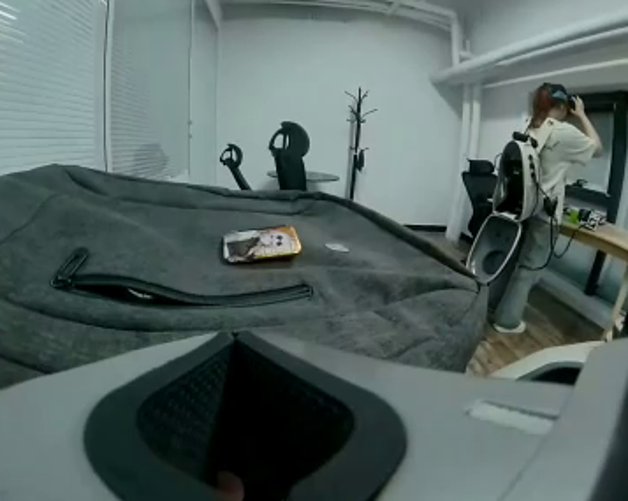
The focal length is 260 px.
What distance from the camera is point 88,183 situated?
0.742ft

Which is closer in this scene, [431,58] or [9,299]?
[9,299]

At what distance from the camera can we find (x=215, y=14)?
1978 millimetres

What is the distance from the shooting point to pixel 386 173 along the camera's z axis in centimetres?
330.8

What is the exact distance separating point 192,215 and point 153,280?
0.146m

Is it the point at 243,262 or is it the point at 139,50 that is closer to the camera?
the point at 243,262

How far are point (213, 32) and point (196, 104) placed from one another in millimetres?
1131

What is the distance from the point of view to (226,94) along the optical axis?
256.3cm

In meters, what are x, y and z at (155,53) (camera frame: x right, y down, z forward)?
(-0.748, -1.000, 0.945)

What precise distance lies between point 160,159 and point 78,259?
138.1 cm

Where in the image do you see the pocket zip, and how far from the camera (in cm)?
(152,292), 13.8 cm

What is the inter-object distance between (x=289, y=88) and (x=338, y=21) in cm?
107.5

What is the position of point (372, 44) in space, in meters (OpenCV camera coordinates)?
(0.858, -2.418, 2.741)

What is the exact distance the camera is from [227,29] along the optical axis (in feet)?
7.577

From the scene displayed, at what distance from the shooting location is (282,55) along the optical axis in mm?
2569

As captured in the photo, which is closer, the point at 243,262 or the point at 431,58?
the point at 243,262

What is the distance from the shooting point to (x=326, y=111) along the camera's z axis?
2905 mm

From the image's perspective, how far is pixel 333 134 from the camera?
118.64 inches
